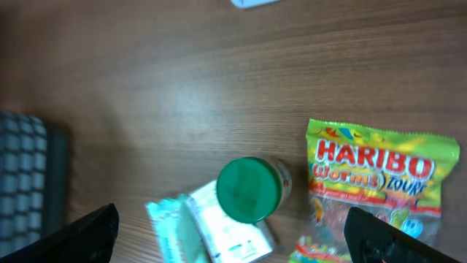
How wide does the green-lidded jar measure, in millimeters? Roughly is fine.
68
